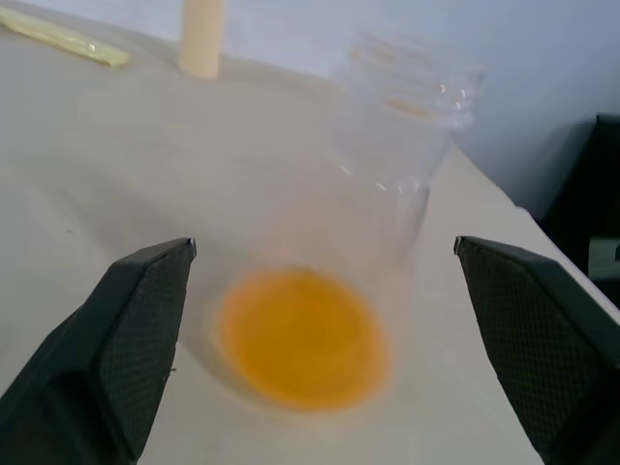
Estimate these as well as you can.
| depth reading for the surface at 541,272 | 72 millimetres. |
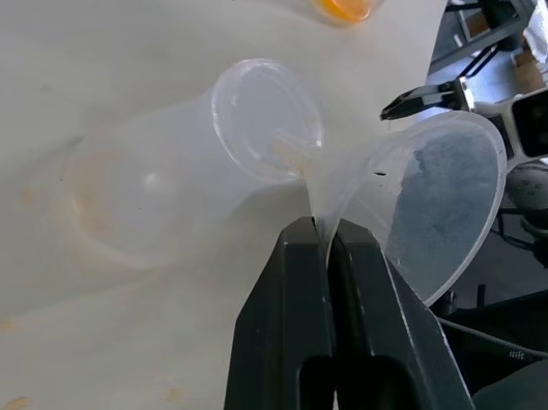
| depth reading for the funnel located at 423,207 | 130 millimetres. |
